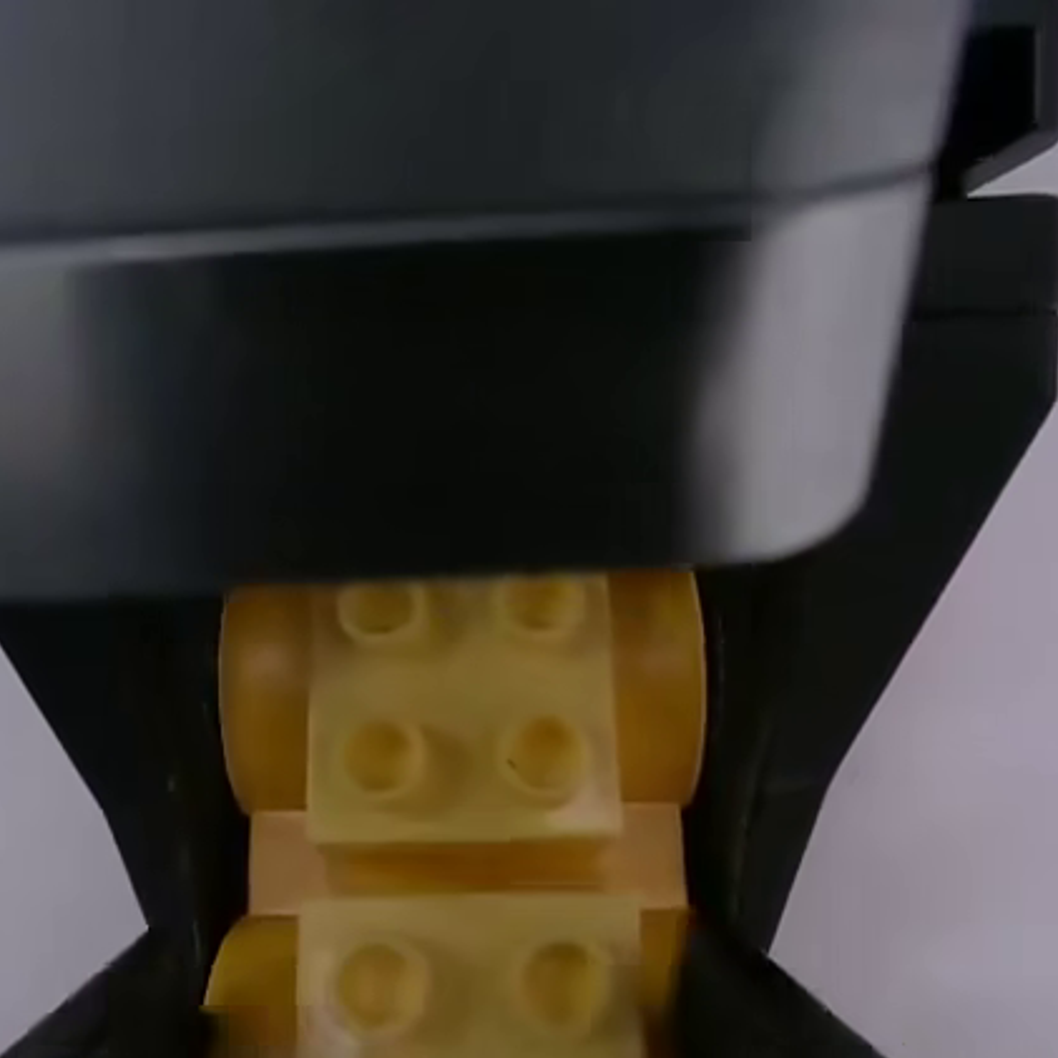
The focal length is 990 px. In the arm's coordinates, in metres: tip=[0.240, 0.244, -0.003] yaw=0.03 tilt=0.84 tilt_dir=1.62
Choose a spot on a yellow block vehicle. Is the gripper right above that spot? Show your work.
Yellow block vehicle: pixel (466, 865)
Spot straight below the gripper: (440, 976)
Error right in the image: about 0.002 m
Error up in the image: about 0.011 m
Image right, in the arm's axes = (cos(yaw), sin(yaw)) = (cos(0.03), sin(0.03)) = (1.000, 0.030)
Image up, in the arm's axes = (-sin(yaw), cos(yaw)) = (-0.030, 1.000)
Move = error right * image right + error up * image up = 0.002 * (1.000, 0.030) + 0.011 * (-0.030, 1.000) = (0.002, 0.011) m
Target = tip + move = (0.240, 0.244) + (0.002, 0.011) = (0.242, 0.255) m
Length of the move = sqrt(0.002^2 + 0.011^2) = 0.011 m
Lined up (within 0.02 m)? 0.011 < 0.02, so yes
